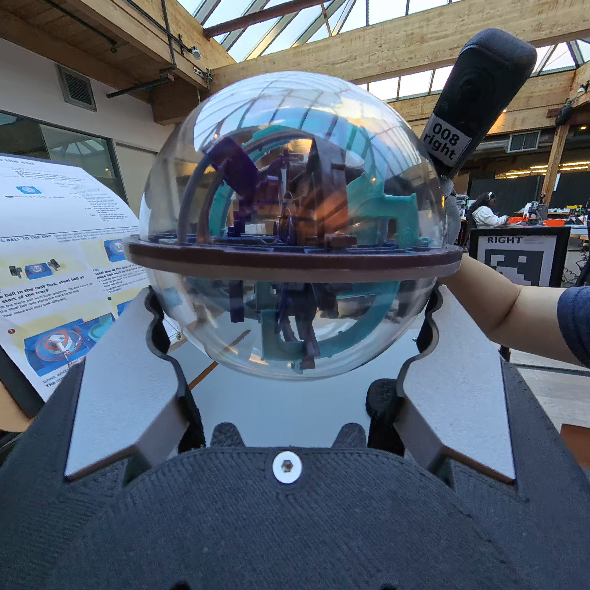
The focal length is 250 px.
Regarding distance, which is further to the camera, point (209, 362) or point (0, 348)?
point (209, 362)

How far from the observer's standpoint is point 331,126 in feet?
0.312

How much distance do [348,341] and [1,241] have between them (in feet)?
1.660

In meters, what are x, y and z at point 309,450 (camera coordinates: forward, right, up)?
(0.053, 0.003, -0.033)

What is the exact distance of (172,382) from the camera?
2.84 inches

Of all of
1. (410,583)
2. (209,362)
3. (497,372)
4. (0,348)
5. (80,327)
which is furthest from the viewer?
(209,362)

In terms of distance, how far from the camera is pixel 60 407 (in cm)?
6.6

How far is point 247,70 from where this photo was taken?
4.002m

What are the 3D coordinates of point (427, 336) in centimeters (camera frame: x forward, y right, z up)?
(9.5, 5.1, -1.6)

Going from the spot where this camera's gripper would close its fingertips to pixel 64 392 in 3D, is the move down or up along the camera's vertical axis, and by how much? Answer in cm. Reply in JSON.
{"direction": "down", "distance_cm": 4.2}

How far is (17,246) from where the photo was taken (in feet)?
1.173

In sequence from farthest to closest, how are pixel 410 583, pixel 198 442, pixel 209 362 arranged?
pixel 209 362
pixel 198 442
pixel 410 583

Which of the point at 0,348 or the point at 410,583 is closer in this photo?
the point at 410,583

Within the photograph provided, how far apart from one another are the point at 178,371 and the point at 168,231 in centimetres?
5.3

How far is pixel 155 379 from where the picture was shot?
2.87 inches

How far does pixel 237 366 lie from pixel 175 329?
19.10 inches

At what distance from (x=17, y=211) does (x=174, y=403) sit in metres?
0.521

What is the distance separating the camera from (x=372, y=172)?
0.094 metres

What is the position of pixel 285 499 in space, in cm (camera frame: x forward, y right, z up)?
(4.6, -0.2, -3.8)

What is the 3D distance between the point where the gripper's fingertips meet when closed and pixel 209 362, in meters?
0.611

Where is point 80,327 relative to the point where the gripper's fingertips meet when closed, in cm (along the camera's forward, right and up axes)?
(24.5, -34.5, -6.6)

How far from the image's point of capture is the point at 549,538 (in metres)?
0.044

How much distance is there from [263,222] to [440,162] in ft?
0.720

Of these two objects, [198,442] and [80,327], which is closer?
[198,442]

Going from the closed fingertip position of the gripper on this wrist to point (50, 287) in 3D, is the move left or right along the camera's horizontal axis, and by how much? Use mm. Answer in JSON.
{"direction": "left", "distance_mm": 373}

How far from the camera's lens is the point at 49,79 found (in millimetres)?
3231
